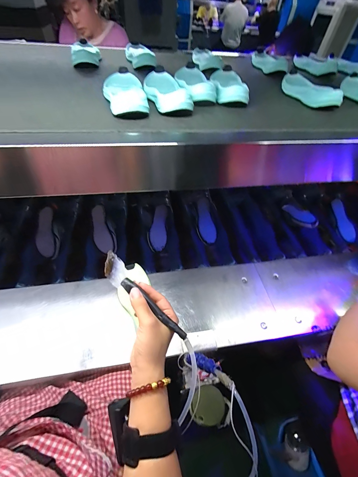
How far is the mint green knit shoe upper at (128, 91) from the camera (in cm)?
48.1
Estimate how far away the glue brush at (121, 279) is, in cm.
32.9
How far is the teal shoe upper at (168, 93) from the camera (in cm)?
50.4
